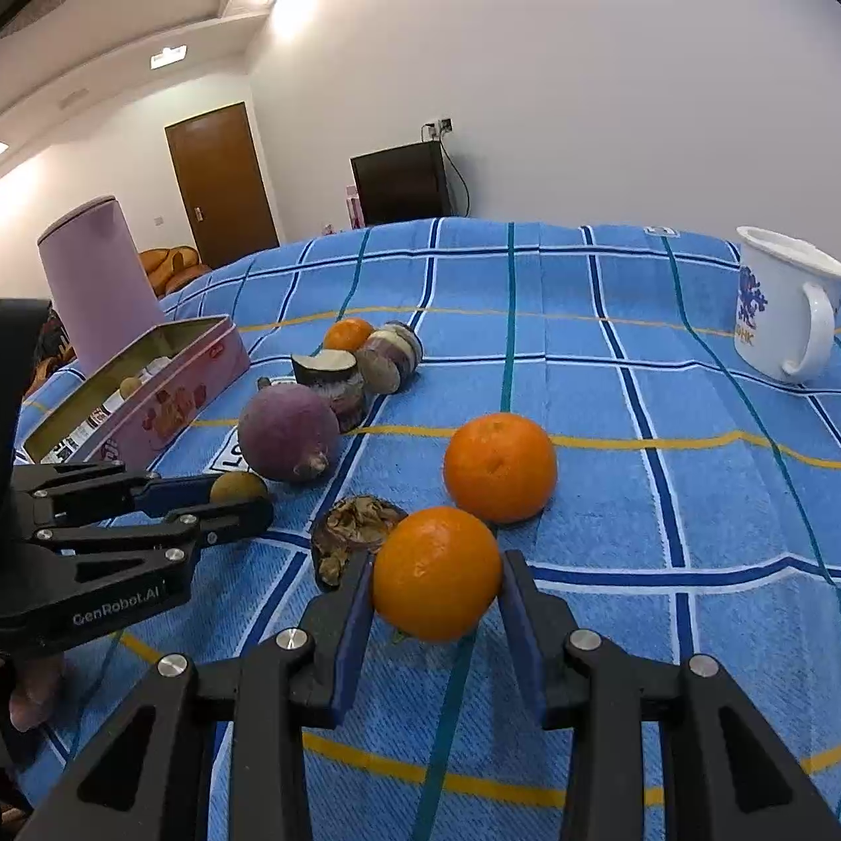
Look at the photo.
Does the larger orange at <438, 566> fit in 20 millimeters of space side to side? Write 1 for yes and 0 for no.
0

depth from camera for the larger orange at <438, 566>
Roughly 102 millimeters from the viewpoint.

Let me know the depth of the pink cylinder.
The depth is 336 millimeters.

